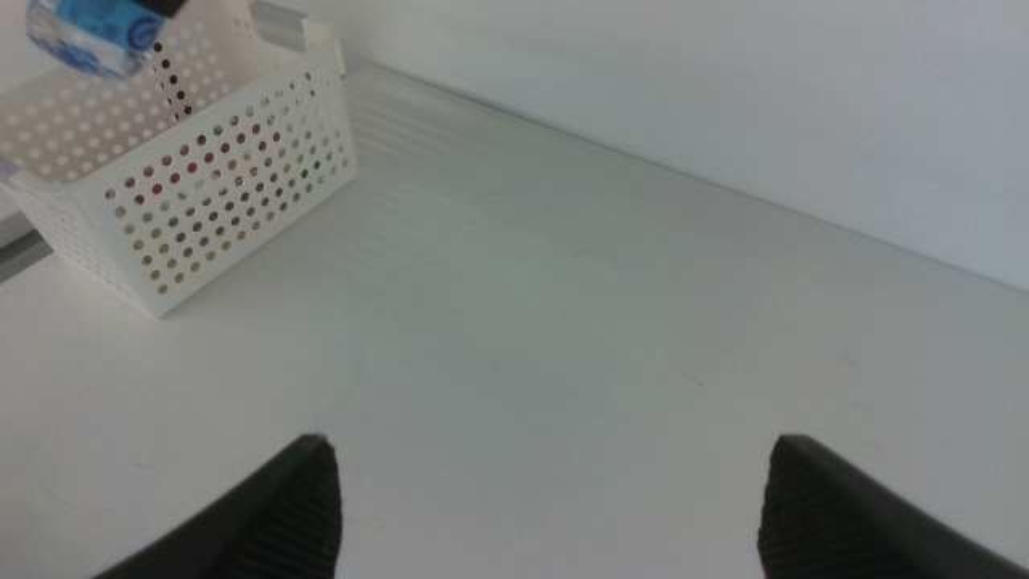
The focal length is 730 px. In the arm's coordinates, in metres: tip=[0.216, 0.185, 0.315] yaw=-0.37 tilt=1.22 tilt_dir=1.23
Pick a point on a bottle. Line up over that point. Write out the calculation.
Bottle: at (97, 32)
Where the gripper would land: below the picture
Error right in the picture ~ -0.249 m
Error up in the picture ~ 0.338 m
Picture right, in the arm's axes = (cos(yaw), sin(yaw)) = (cos(-0.37), sin(-0.37)) = (0.932, -0.362)
Picture up, in the arm's axes = (-sin(yaw), cos(yaw)) = (0.362, 0.932)
Move = error right * picture right + error up * picture up = -0.249 * (0.932, -0.362) + 0.338 * (0.362, 0.932) = (-0.110, 0.405) m
New position = tip + move = (0.216, 0.185) + (-0.110, 0.405) = (0.106, 0.590) m
Length of the move = sqrt((-0.110)**2 + 0.405**2) = 0.420 m
Lined up to begin with (within 0.02 m)? 0.420 >= 0.02, so no
